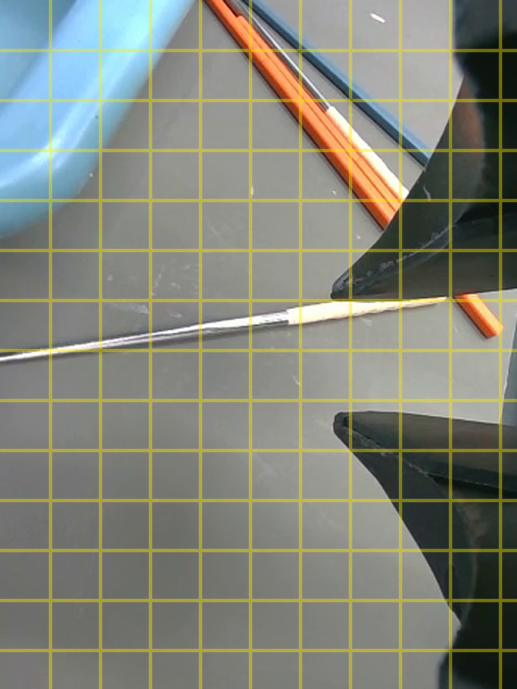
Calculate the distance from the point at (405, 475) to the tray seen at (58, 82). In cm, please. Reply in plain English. Between the point at (405, 475) and the tray seen at (58, 82), the distance is 10 centimeters.
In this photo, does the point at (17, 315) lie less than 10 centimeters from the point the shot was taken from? no
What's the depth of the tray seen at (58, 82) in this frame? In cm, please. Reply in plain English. Seen from the camera, the tray seen at (58, 82) lies at a depth of 12 centimeters.
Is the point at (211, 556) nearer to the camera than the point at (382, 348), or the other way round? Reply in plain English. Looking at the point at (382, 348) and the point at (211, 556), what sits nearer the lens is the point at (211, 556).
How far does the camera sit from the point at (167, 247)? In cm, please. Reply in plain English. The point at (167, 247) has a depth from the camera of 22 centimeters.
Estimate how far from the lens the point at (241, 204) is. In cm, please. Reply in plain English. Judging by eye, the point at (241, 204) is 23 centimeters from the camera.
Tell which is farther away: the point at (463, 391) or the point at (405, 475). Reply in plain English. Of the point at (463, 391) and the point at (405, 475), the camera is farther from the point at (463, 391).
